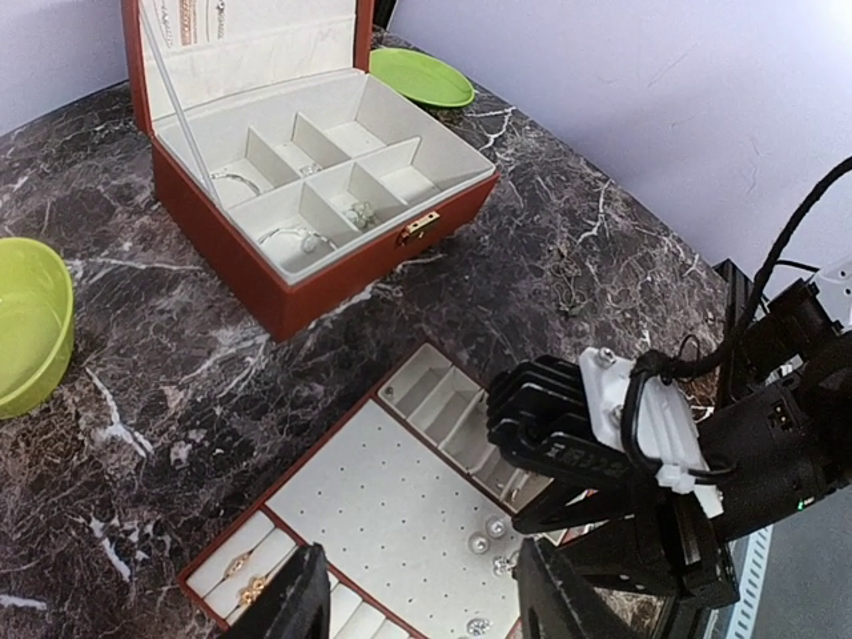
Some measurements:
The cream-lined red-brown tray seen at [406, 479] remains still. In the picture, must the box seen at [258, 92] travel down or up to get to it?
Down.
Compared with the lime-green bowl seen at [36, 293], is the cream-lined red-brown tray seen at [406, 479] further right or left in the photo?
Right.
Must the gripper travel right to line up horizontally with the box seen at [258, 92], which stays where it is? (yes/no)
No.
